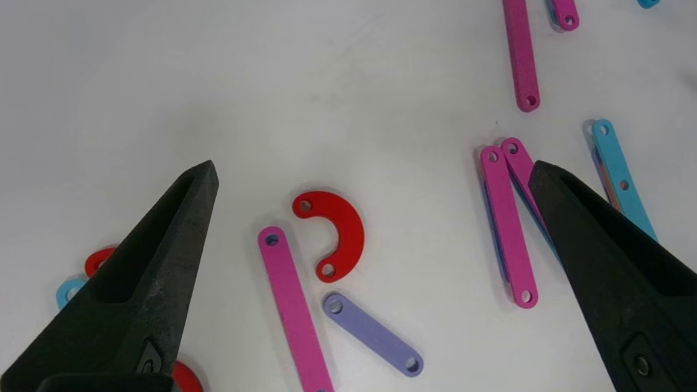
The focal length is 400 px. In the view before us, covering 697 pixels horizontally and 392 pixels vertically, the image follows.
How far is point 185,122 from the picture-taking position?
0.972 feet

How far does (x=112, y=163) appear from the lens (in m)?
0.283

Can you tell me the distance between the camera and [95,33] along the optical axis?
11.61 inches

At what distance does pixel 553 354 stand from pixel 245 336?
240 millimetres

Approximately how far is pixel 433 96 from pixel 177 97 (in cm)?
20.2

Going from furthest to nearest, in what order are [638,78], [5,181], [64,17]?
[638,78]
[64,17]
[5,181]

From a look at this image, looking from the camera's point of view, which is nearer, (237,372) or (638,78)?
(237,372)

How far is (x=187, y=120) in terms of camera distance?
11.68 inches

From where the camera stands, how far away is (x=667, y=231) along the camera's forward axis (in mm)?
355

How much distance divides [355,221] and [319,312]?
0.071 m

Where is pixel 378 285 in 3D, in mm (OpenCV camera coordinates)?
(23, 67, 304)

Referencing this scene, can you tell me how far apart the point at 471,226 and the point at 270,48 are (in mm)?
213

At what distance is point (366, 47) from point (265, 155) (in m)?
0.123

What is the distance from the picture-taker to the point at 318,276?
0.293 meters

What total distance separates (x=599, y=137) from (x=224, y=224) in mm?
316

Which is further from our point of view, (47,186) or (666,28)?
(666,28)

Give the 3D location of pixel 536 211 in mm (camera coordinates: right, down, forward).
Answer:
(152, 13, 326)

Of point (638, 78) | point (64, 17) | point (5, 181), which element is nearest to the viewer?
point (5, 181)

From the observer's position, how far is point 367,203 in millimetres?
311

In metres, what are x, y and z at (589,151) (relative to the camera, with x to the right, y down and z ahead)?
(0.211, -0.039, 0.352)

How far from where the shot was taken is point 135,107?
291mm

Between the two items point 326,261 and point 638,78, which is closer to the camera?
point 326,261

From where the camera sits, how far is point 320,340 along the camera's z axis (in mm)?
291
